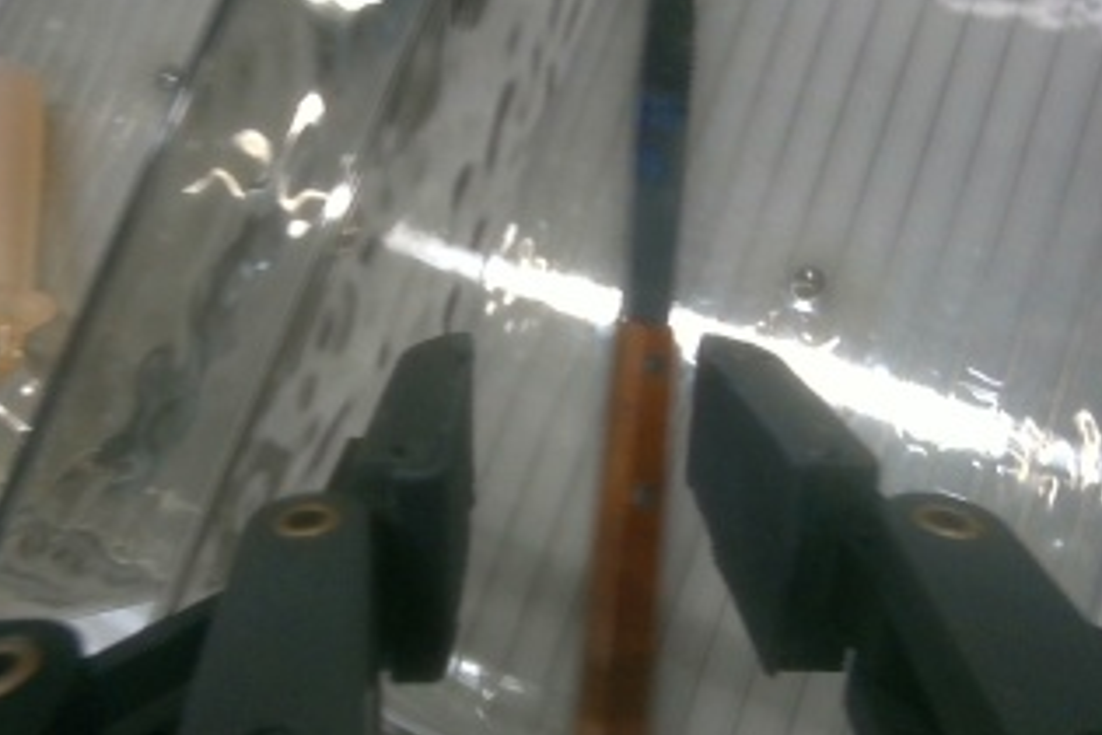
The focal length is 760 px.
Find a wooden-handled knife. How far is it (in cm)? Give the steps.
Position in the image: (634, 449)
Opposite edges: (613, 341), (672, 347)
Apparent size = √((672 - 613)² + (347 - 341)²) = 59 px
Actual size ≈ 1.4 cm
Depth = focal length · actual size / apparent size = 760 · 1.4 / 59 = 18.0 cm
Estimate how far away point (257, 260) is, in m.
0.164
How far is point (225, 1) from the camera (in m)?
0.134
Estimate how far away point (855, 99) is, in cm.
18.4
